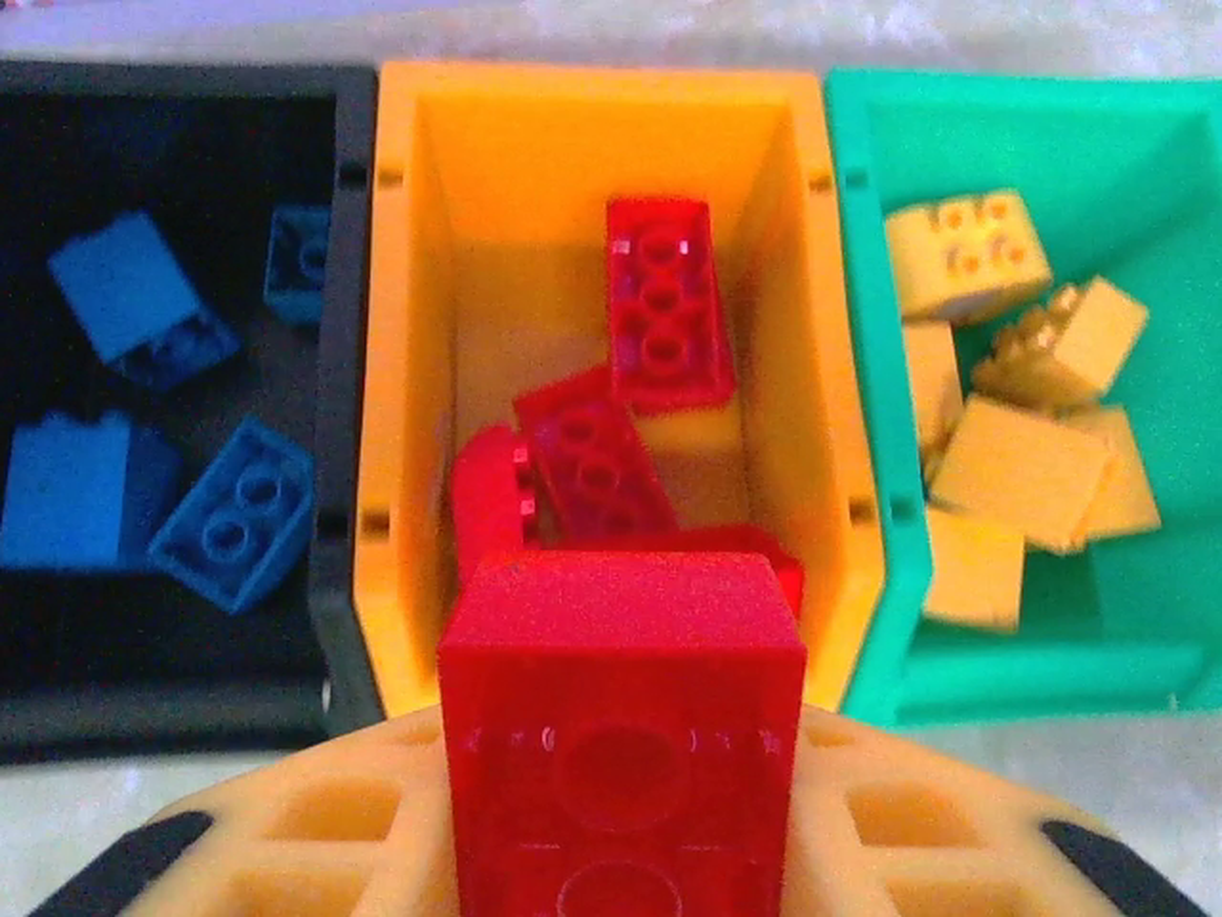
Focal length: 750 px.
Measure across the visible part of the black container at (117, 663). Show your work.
Physical size ≈ 17.8 cm
Opposite edges: (189, 67), (189, 746)
Size in pixels = 746 - 67 = 679 px
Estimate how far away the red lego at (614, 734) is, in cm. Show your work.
Physical size ≈ 2.9 cm
Opposite edges: (445, 734), (795, 734)
Size in pixels = 795 - 445 = 350 px
Depth = focal length · physical size / size in pixels = 750 · 2.9 / 350 = 6.2 cm
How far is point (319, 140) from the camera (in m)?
0.21
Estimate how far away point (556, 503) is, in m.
0.23
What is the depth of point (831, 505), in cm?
18.1
